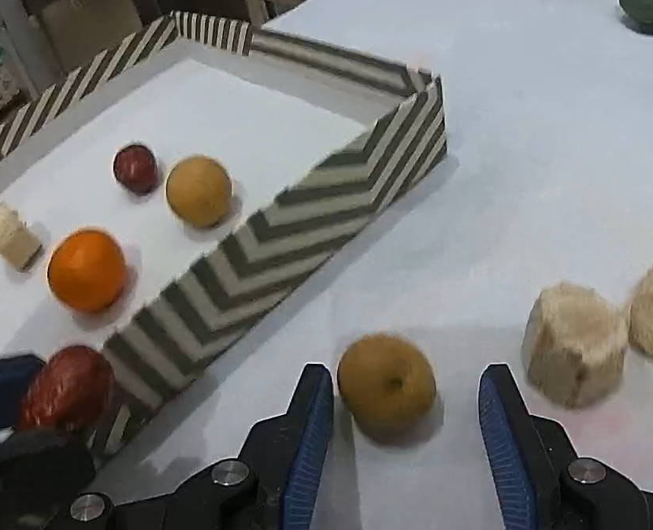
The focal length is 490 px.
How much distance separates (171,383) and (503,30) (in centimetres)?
25.1

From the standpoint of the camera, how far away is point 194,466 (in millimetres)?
129

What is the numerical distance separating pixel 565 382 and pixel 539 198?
0.08 meters

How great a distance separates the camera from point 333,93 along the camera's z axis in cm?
21.0

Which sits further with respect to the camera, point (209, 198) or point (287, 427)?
point (209, 198)

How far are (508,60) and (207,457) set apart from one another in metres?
0.23

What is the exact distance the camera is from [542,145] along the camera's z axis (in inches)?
6.97

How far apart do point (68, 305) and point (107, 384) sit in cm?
8.4

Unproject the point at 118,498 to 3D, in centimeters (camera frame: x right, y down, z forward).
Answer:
(-6.6, 7.0, 12.6)

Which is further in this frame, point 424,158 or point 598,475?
point 424,158

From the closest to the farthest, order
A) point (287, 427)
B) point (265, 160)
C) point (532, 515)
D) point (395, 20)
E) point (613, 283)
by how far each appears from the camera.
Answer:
1. point (532, 515)
2. point (287, 427)
3. point (613, 283)
4. point (265, 160)
5. point (395, 20)

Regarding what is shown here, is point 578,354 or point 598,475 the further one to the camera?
point 578,354

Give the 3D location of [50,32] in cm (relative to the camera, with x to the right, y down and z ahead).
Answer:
(-137.9, -108.8, 187.6)

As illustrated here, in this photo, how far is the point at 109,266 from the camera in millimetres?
164

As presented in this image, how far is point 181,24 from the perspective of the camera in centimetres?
28.8

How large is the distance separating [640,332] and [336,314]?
0.09 meters

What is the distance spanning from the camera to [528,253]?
0.15 meters

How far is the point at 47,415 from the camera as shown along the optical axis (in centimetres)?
8.6

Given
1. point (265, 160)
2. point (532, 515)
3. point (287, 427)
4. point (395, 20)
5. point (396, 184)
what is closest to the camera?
point (532, 515)

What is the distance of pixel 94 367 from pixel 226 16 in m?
1.59

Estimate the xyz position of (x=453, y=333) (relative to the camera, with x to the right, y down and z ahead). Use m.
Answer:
(0.036, 0.020, 0.136)

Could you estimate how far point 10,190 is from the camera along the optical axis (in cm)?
25.9

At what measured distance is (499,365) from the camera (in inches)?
4.49
